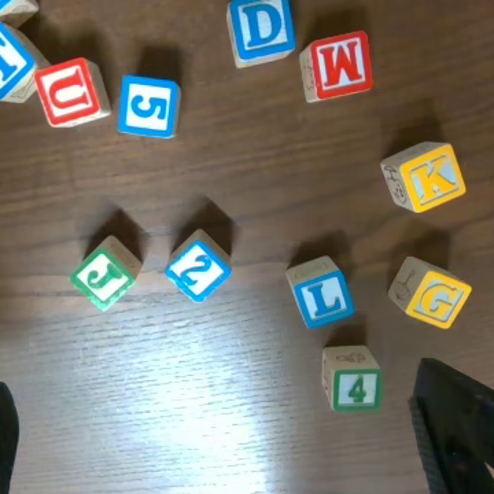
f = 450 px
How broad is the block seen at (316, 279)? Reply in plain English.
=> 31mm
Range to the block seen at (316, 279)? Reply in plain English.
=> Close to 263mm.
